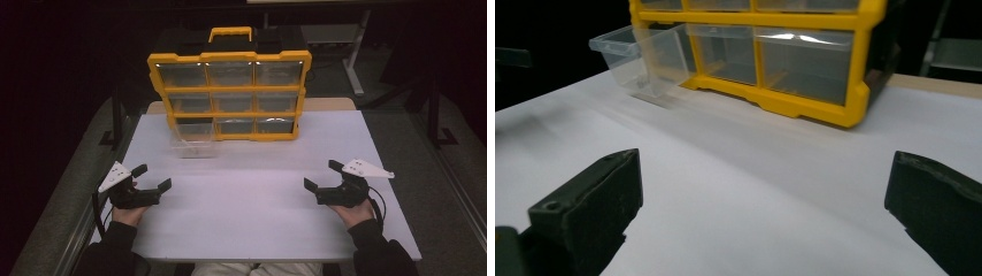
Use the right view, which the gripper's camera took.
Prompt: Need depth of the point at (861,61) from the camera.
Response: about 23.5 centimetres

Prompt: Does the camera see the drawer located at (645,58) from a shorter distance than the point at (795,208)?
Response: no

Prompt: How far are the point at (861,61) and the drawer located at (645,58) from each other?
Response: about 25.9 centimetres

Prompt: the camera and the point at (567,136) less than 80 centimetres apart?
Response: yes

